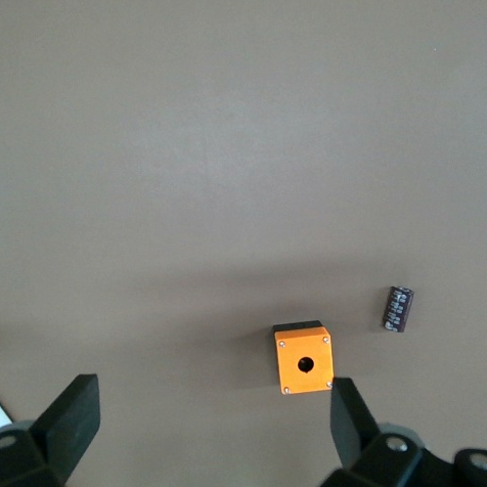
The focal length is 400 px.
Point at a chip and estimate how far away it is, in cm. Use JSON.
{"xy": [398, 308], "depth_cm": 55.7}
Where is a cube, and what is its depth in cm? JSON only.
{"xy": [304, 358], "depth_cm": 54.9}
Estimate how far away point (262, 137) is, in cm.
55.2
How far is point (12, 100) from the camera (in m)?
0.542
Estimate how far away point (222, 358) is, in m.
0.588
